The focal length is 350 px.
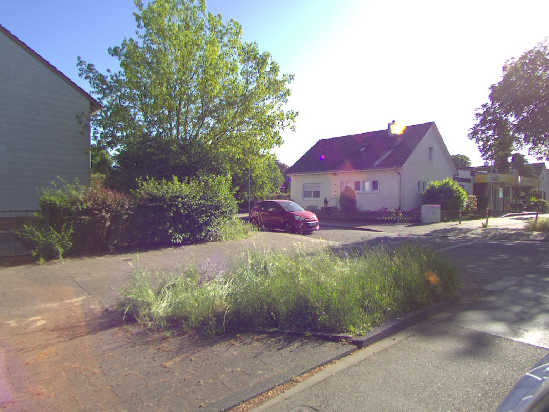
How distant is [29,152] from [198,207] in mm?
10122

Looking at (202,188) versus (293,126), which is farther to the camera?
(293,126)

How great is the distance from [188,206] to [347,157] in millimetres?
20980

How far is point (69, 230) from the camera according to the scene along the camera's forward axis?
844 cm

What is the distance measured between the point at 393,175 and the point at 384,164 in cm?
100

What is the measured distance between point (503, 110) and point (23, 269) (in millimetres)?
24013

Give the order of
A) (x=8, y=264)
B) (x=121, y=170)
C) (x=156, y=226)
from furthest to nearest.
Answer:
1. (x=121, y=170)
2. (x=156, y=226)
3. (x=8, y=264)

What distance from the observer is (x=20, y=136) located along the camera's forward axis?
14.7m

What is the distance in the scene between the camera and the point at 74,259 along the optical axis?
25.2 feet

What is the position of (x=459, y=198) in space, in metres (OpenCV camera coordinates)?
(12.22, -0.50, 24.16)

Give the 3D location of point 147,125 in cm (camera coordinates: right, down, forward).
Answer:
(-476, -291, 1298)

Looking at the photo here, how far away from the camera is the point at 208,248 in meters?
9.64

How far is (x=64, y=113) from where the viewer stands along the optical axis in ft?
51.8

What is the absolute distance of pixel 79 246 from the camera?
8.29 meters

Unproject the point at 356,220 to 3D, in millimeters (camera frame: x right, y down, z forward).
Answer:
(4987, 854, 21902)

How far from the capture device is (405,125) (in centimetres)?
2885

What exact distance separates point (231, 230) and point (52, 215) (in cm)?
558

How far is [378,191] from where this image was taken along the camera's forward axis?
26.1 meters

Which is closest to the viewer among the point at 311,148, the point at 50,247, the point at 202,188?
the point at 50,247

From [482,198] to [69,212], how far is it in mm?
32213

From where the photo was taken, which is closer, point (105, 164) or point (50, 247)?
point (50, 247)

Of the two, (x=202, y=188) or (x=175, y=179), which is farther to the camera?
(x=175, y=179)

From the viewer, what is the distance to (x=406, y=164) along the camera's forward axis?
24691 mm
